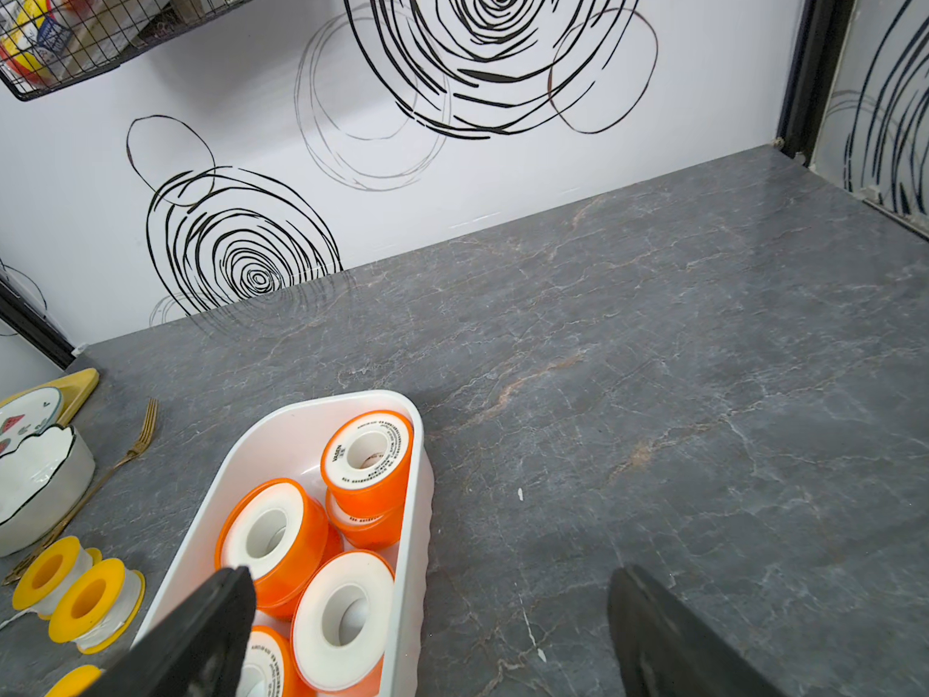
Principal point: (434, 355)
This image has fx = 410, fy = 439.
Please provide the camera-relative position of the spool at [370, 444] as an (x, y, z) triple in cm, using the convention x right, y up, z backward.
(-4.3, -6.2, -30.1)
